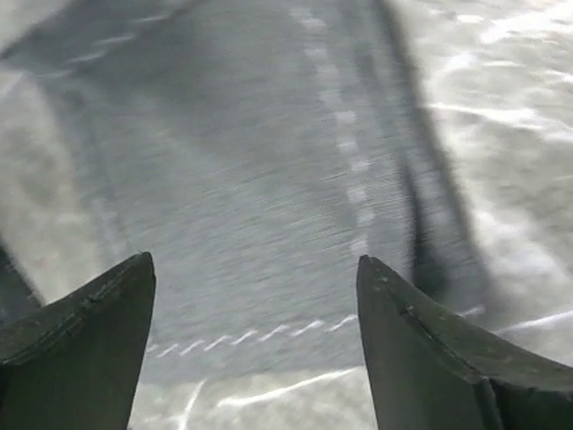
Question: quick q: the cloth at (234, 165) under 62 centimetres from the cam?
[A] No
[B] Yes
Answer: B

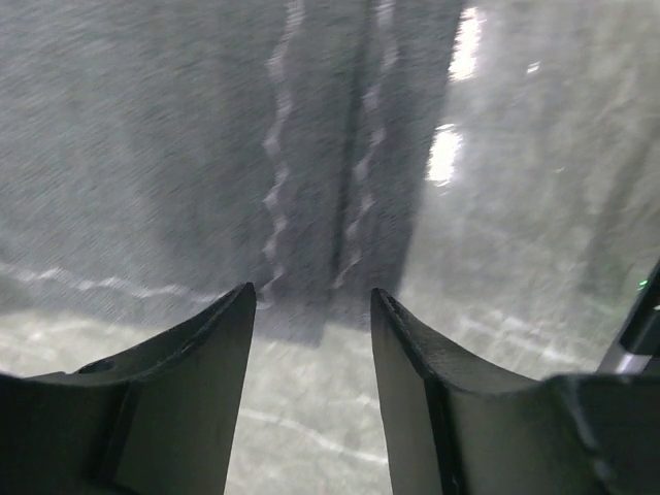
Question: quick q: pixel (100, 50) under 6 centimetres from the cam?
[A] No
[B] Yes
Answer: A

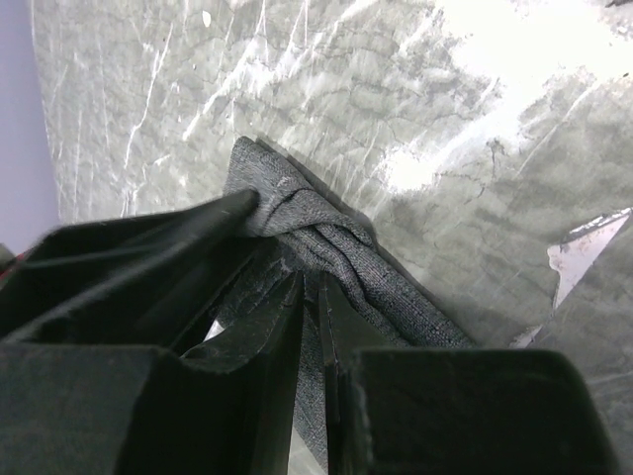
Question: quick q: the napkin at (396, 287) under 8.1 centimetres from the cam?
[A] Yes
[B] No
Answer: B

